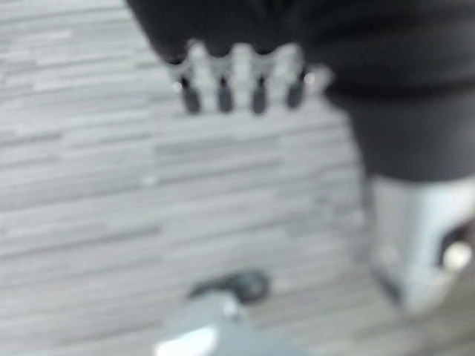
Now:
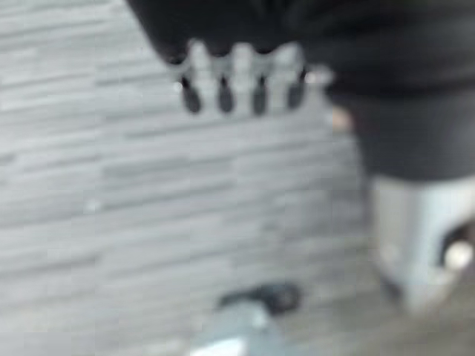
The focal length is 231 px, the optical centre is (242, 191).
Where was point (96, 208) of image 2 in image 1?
[151, 182]
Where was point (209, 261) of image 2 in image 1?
[266, 232]
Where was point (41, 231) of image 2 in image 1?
[97, 205]
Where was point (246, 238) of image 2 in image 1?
[300, 210]
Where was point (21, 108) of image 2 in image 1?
[62, 87]
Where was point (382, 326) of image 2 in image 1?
hidden
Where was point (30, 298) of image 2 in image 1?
[93, 271]
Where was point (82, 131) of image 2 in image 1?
[128, 110]
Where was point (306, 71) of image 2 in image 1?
on the gripper
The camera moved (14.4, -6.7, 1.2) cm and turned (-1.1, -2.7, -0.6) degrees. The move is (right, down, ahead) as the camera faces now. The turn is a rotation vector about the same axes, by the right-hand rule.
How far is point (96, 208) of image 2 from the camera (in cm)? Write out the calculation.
Same point in image 1: (151, 182)
Lens distortion: small
With the camera's turn undone = (151, 182) rotated by (1.1, 2.7, 0.6) degrees = (163, 177)
Shift in x = 163 - 96 = 67 px
Pixels from centre = 163 - 242 = -79 px
Depth = (focal length * move right - pixels from centre * move ahead) / shift = (231 * 14.4 - (-79) * 1.2) / 67 = (3326.4 - (-94.8)) / 67 = 3421.2 / 67 = 51.1 cm
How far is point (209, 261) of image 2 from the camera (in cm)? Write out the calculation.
Same point in image 1: (266, 232)
Lens distortion: small
With the camera's turn undone = (266, 232) rotated by (1.1, 2.7, 0.6) degrees = (277, 228)
Shift in x = 277 - 209 = 68 px
Pixels from centre = 277 - 242 = 35 px
Depth = (focal length * move right - pixels from centre * move ahead) / shift = (231 * 14.4 - 35 * 1.2) / 68 = (3326.4 - 42) / 68 = 3284.4 / 68 = 48.3 cm
